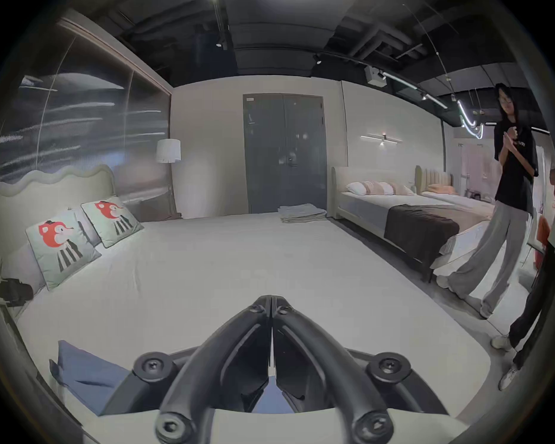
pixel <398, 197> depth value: 208 centimeters
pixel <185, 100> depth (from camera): 225 centimeters
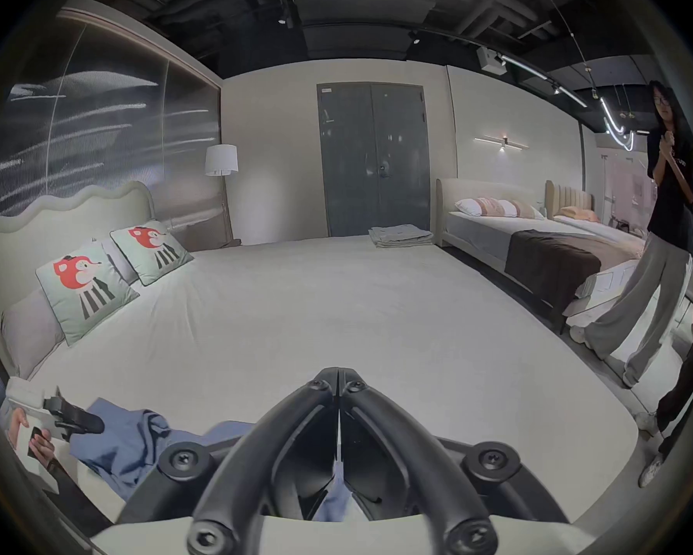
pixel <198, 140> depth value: 185 centimeters
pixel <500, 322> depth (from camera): 44 centimeters
